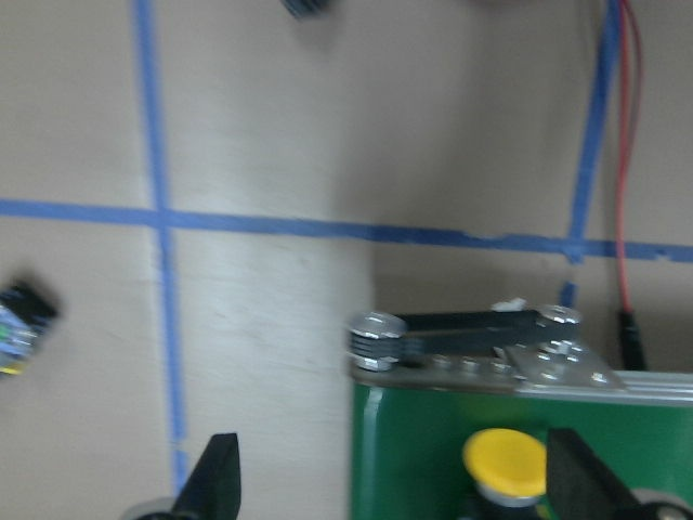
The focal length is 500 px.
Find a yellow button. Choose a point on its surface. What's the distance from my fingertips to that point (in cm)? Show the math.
Where the fingertips would meet: at (388, 442), depth: about 16.0 cm
Yellow button: at (504, 459), depth: about 23.6 cm
Ahead = object depth - fingertip depth = 23.6 - 16.0 = 7.6 cm
Right of the fingertips: about 6.0 cm
Down from the fingertips: about 3.5 cm
Total distance = sqrt(ahead^2 + right^2 + down^2) = sqrt(7.6^2 + 6.0^2 + 3.5^2) = 10.3 cm
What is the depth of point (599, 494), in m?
0.11
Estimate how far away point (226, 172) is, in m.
0.28
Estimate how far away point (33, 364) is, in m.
0.32
